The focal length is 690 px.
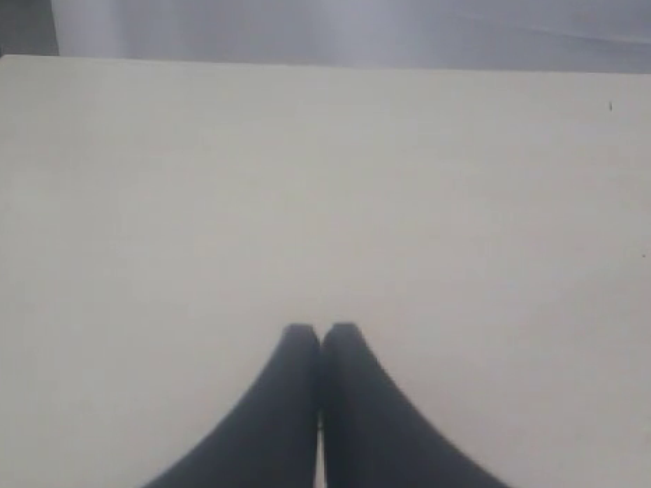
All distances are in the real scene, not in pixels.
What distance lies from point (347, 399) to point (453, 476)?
0.066 feet

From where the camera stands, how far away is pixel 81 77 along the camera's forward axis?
2.121 feet

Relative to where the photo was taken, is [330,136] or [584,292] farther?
[330,136]

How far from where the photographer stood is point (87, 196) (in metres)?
0.48

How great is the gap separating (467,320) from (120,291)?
19.8 cm

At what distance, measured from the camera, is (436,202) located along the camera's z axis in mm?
475

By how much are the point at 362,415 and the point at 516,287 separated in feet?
1.10

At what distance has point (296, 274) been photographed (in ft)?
1.35

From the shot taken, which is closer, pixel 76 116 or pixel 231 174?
pixel 231 174

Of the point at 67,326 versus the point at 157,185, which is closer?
the point at 67,326

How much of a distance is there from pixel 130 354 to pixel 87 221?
0.430ft

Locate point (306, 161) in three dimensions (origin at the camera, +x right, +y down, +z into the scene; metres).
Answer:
(-0.014, -0.063, 0.520)

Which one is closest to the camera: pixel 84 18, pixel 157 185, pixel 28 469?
pixel 28 469

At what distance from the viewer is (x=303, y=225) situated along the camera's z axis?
453 mm

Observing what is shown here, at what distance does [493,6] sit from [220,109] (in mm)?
514

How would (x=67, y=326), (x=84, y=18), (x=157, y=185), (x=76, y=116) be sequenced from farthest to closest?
(x=84, y=18)
(x=76, y=116)
(x=157, y=185)
(x=67, y=326)

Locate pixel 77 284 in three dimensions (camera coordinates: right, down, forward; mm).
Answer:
(-146, 24, 408)

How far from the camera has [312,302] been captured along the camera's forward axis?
393 mm

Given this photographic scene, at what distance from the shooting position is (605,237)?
43.9 centimetres

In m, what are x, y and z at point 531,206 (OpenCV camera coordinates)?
(0.141, -0.026, 0.470)

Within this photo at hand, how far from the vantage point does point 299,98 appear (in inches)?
23.99

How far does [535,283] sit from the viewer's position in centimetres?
40.4

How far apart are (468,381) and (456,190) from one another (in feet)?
0.58
